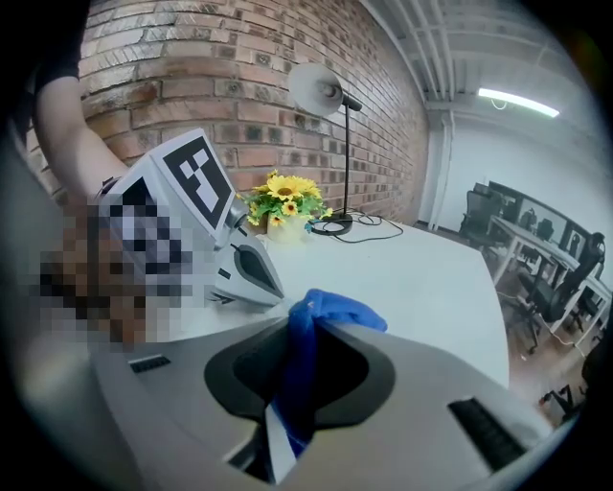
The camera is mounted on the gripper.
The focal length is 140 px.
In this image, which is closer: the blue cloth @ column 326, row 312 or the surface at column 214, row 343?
the surface at column 214, row 343
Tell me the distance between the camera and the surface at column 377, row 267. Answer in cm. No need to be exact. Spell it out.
twenty-eight centimetres
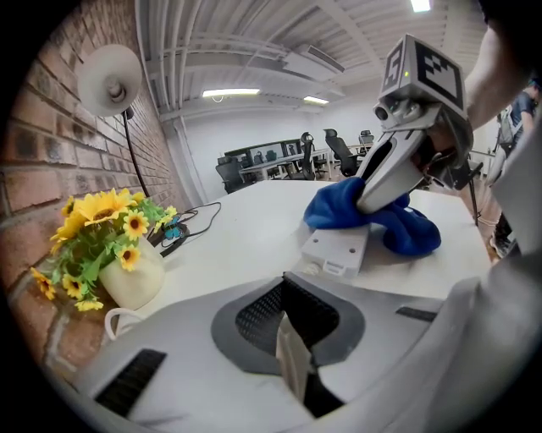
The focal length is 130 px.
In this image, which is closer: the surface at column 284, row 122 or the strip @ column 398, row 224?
the strip @ column 398, row 224
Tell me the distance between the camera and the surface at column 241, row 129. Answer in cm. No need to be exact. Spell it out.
three hundred thirty-four centimetres
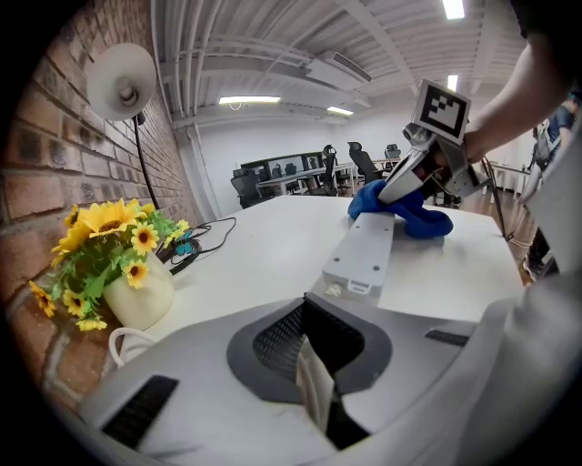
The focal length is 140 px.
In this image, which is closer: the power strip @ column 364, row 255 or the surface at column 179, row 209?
the power strip @ column 364, row 255
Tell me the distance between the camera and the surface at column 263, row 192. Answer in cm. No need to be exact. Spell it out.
two hundred ninety-seven centimetres
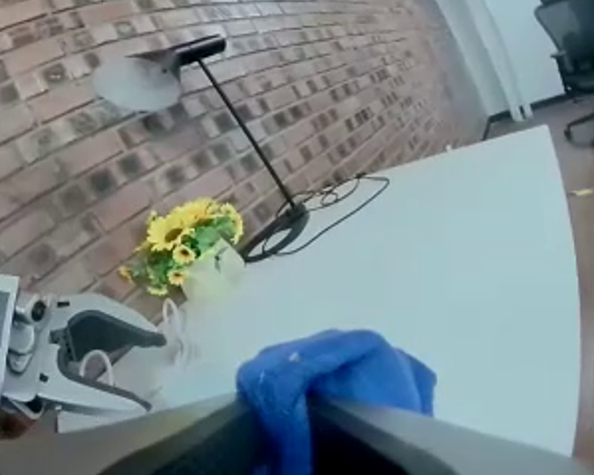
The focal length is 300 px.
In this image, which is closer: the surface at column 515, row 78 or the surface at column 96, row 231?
the surface at column 96, row 231
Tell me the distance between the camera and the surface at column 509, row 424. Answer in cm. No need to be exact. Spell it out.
thirteen centimetres
